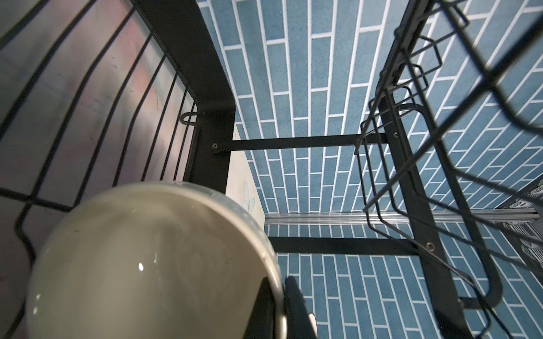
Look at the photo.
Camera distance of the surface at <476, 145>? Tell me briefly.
The distance from the camera to the surface at <476, 145> is 48.4 cm.
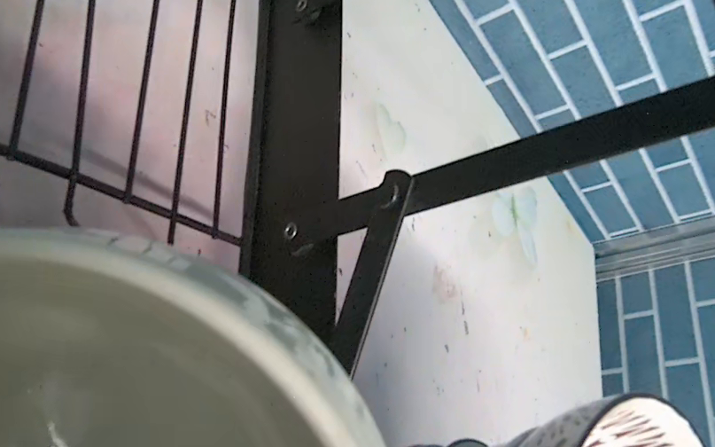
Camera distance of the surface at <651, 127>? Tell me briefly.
The distance from the camera to the surface at <651, 127> is 14.5 cm.
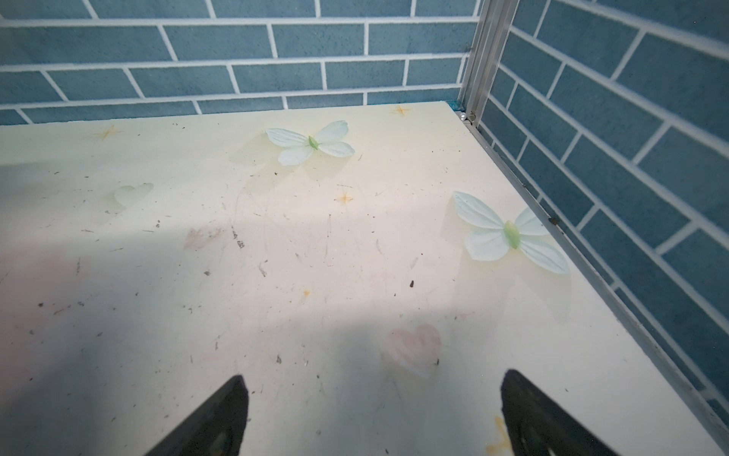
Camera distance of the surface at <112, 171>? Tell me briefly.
The distance from the camera to the surface at <112, 171> is 27.4 cm.
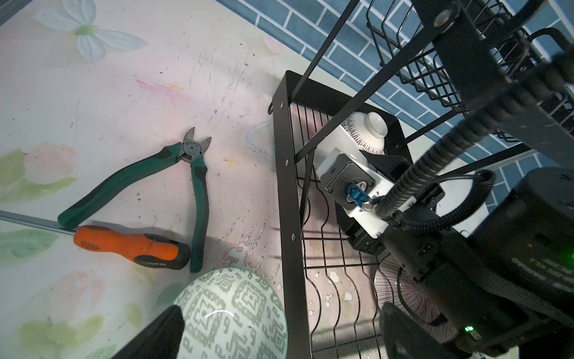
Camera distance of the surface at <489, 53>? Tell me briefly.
The distance from the camera to the surface at <489, 53> is 10.3 cm.
